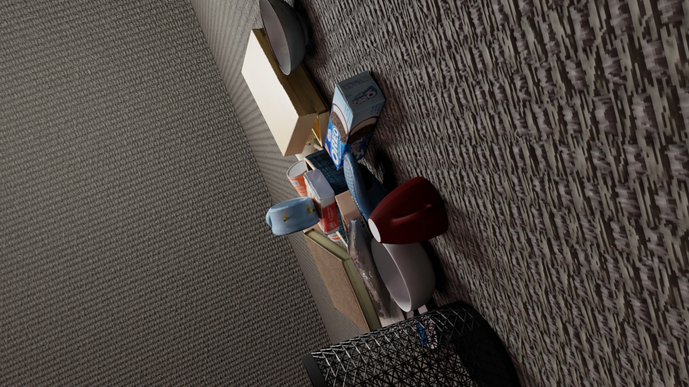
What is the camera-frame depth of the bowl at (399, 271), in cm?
79.2
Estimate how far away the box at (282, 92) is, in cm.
103.7
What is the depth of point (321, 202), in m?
0.915
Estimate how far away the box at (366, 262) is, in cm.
88.3
